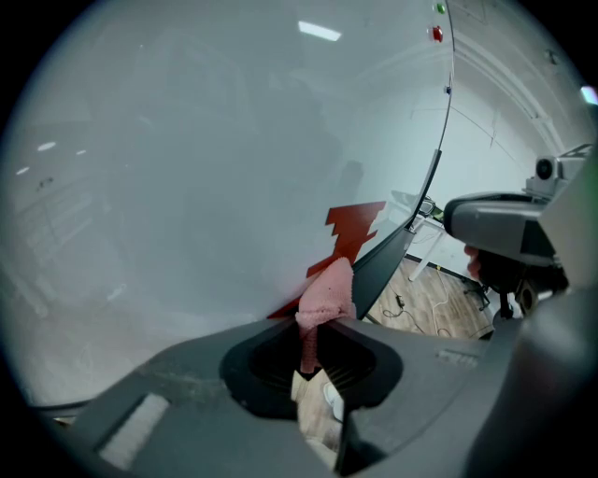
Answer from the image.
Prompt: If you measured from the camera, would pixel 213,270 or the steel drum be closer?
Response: I can't see the steel drum here.

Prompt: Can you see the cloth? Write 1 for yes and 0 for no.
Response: 1

